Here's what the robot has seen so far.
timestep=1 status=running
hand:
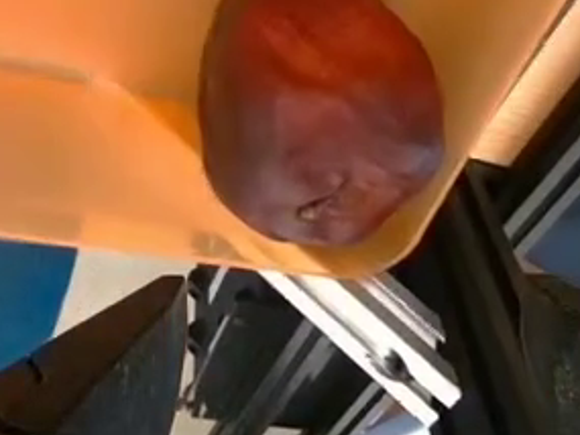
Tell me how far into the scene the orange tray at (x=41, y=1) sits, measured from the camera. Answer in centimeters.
19.6
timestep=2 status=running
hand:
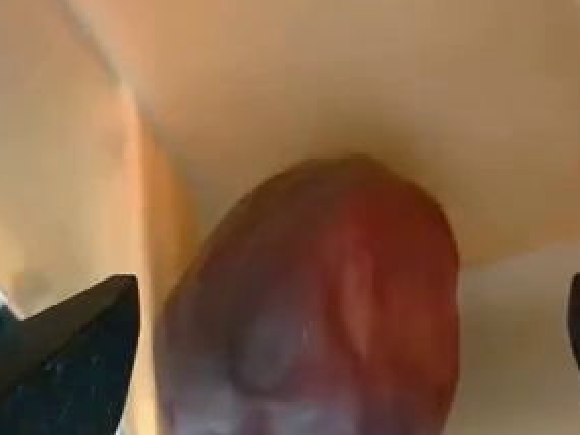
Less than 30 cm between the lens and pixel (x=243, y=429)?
yes
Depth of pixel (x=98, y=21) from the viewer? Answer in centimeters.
17.2
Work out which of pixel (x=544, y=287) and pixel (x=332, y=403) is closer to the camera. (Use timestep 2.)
pixel (x=332, y=403)
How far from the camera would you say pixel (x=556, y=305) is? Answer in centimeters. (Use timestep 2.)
16.6
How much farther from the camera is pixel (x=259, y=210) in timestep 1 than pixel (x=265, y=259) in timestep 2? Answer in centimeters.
4.4
